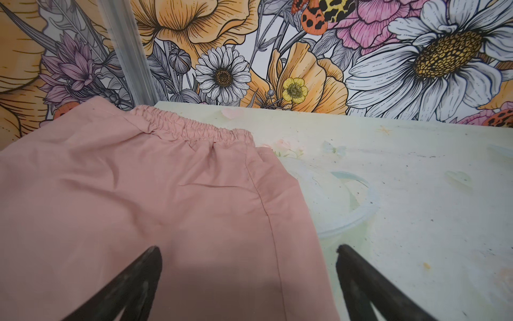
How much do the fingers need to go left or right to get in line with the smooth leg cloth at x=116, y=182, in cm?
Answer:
Left by 13.0 cm.
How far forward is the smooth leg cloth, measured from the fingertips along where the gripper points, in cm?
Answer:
Roughly 8.8 cm.
